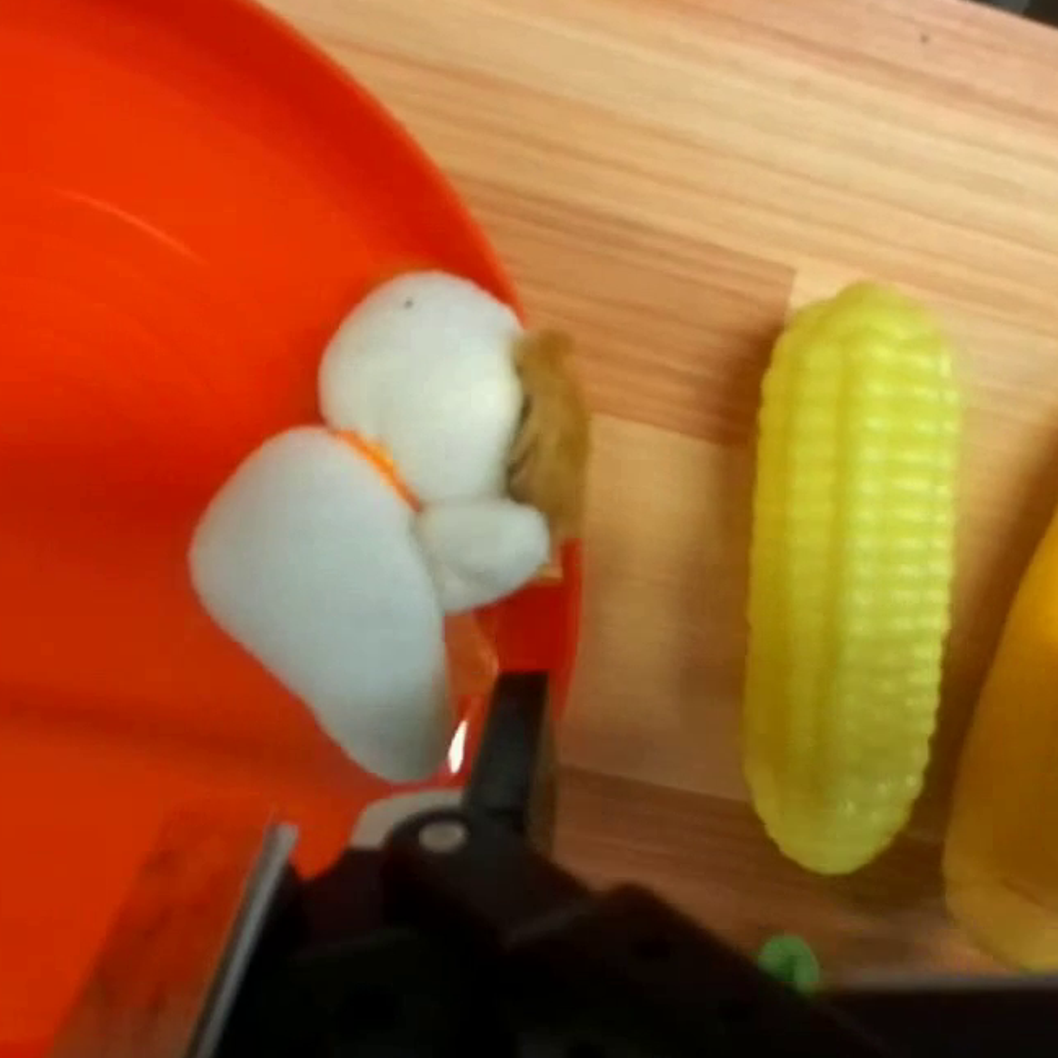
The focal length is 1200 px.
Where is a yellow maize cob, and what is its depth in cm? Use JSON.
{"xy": [864, 403], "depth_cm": 17.9}
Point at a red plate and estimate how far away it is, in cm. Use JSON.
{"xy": [31, 207], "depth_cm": 18.4}
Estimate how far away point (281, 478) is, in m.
0.164
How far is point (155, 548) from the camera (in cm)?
19.7
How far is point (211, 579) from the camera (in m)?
0.167
